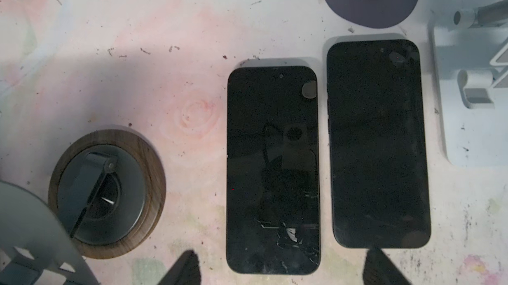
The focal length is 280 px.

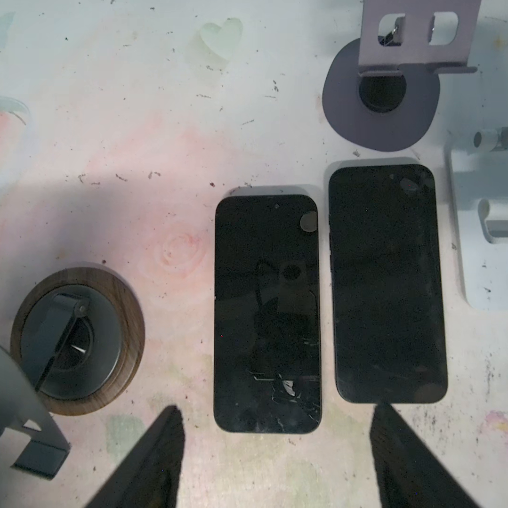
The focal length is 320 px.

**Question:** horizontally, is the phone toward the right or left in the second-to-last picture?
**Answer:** right

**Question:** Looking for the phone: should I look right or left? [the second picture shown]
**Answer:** right

